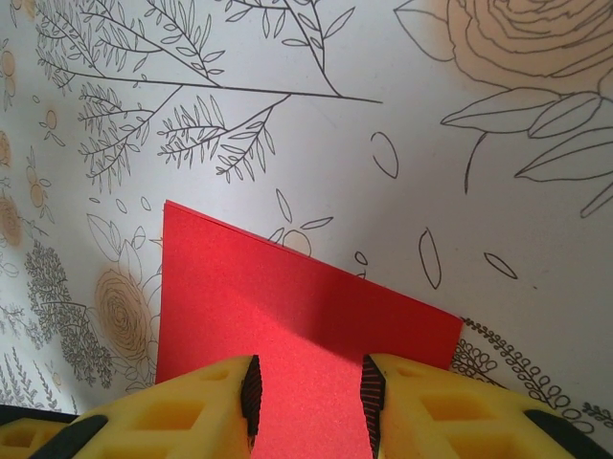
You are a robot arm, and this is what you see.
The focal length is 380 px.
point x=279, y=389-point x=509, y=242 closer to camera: point x=509, y=242
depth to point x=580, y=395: 70 mm
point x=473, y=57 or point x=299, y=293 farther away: point x=299, y=293
